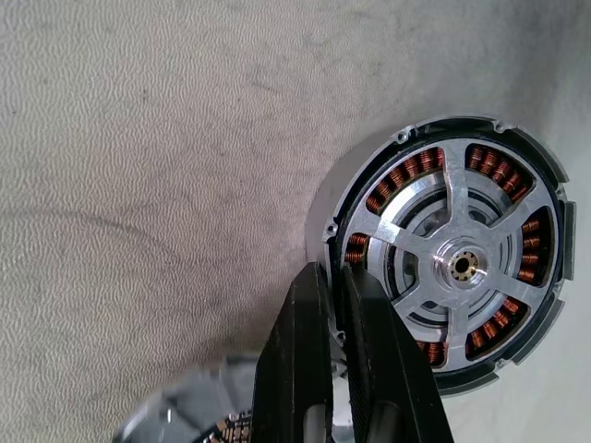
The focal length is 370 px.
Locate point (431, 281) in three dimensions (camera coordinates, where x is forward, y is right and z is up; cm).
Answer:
(10.5, 4.1, -1.7)

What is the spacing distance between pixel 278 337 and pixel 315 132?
0.233 feet

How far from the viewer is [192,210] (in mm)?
103

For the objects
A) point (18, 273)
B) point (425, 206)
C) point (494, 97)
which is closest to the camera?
point (18, 273)

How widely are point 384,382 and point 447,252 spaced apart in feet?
0.170

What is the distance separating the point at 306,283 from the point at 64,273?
5.9 centimetres

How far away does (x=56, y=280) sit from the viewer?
0.087 metres

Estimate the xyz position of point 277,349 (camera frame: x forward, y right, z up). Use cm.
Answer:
(7.2, -0.3, -2.5)

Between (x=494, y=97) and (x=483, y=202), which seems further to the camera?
(x=494, y=97)

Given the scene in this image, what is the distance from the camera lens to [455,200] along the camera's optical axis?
102 millimetres

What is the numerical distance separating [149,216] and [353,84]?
80mm

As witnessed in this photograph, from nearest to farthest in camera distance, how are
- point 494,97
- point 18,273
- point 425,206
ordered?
point 18,273, point 425,206, point 494,97

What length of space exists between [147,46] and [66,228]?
0.162ft

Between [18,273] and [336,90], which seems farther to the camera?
[336,90]

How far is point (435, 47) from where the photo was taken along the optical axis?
0.148m

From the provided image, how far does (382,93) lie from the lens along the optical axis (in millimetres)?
134

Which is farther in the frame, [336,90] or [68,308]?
[336,90]

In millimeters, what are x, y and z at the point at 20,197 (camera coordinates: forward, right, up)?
(82, -61, 5)

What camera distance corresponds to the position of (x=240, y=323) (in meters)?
0.115

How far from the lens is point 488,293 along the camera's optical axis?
112mm

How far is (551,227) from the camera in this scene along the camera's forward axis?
0.113 m

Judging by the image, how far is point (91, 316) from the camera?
92 mm

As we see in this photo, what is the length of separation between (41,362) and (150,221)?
0.043m
